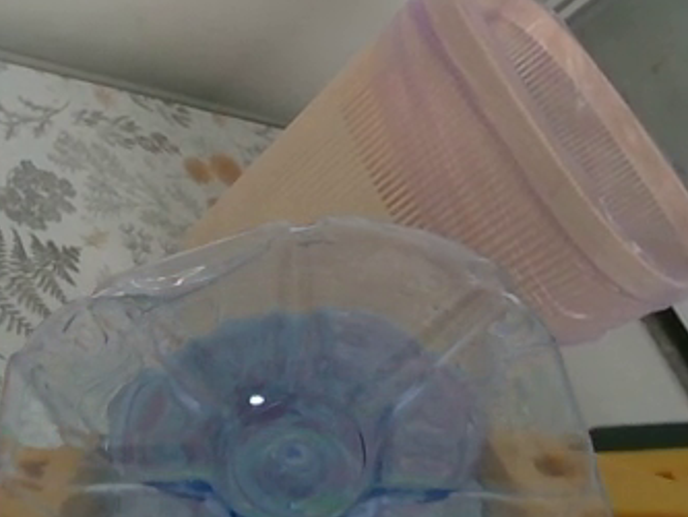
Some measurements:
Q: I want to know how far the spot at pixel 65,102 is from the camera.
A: Looks like 62.8 centimetres.
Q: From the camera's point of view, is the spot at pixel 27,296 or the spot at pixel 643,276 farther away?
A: The farther one is the spot at pixel 27,296.
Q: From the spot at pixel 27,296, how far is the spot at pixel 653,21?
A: 71.2 centimetres or so.
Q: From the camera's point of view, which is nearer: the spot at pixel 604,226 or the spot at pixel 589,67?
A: Closer: the spot at pixel 604,226
